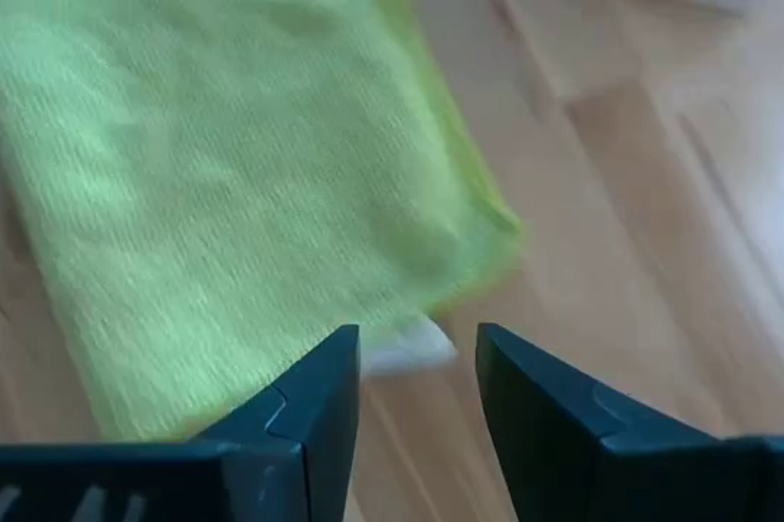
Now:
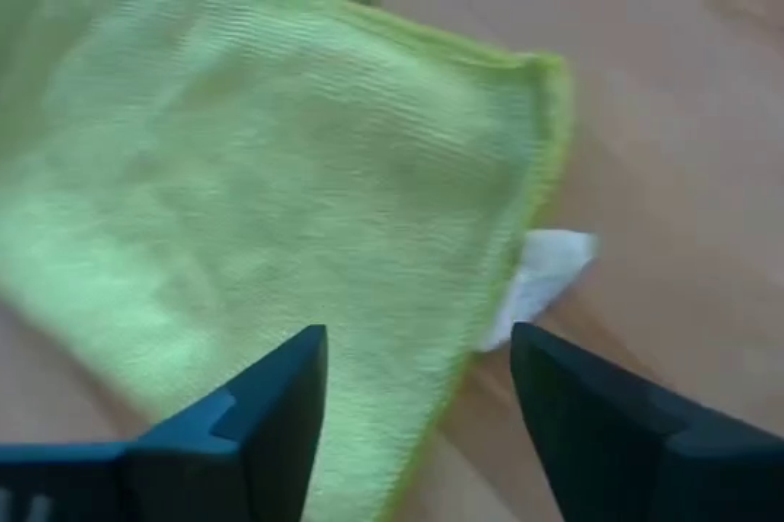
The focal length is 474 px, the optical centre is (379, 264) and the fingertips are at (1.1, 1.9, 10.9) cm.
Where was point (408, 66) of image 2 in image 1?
[432, 142]
